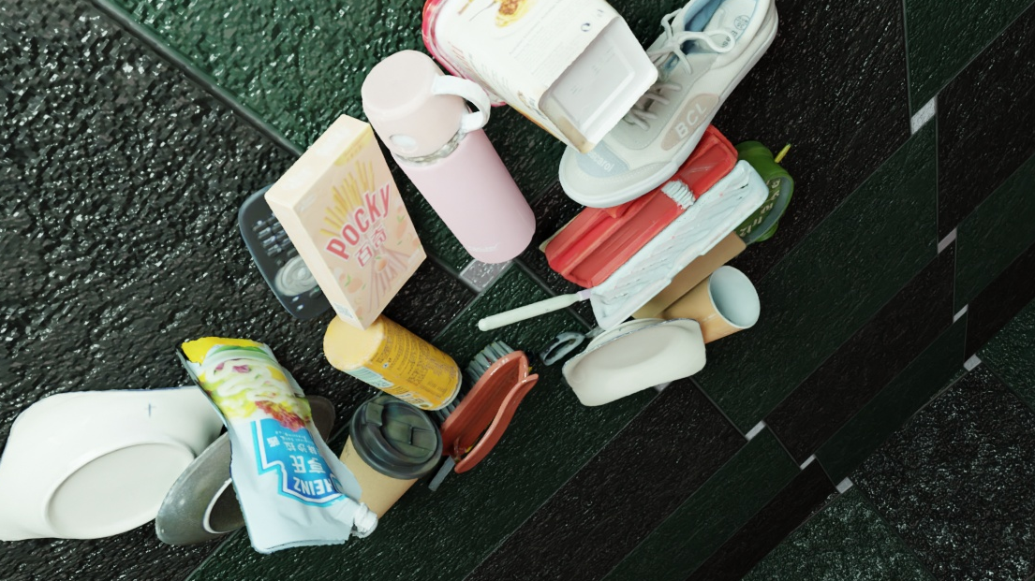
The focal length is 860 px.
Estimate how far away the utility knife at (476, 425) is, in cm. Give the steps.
Opposite edges: (522, 351), (430, 490)
True size parallel to the image plane ≈ 19.0 cm
Size in the image = sqrt((522 - 430)^2 + (490 - 351)^2) = 167 px
Depth = focal length * true size / size in the image = 860 * 19.0 / 167 = 97.8 cm
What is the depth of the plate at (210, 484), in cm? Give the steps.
Opposite edges: (314, 394), (168, 544)
True size parallel to the image plane ≈ 18.4 cm
Size in the image = sqrt((314 - 168)^2 + (544 - 394)^2) = 209 px
Depth = focal length * true size / size in the image = 860 * 18.4 / 209 = 75.7 cm
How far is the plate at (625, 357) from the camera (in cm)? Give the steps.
Opposite edges: (565, 379), (702, 334)
True size parallel to the image plane ≈ 16.8 cm
Size in the image = sqrt((702 - 565)^2 + (379 - 334)^2) = 144 px
Depth = focal length * true size / size in the image = 860 * 16.8 / 144 = 100.3 cm
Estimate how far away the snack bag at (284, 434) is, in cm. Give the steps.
Opposite edges: (240, 338), (319, 545)
True size parallel to the image plane ≈ 16.3 cm
Size in the image = sqrt((319 - 240)^2 + (545 - 338)^2) = 222 px
Depth = focal length * true size / size in the image = 860 * 16.3 / 222 = 63.1 cm
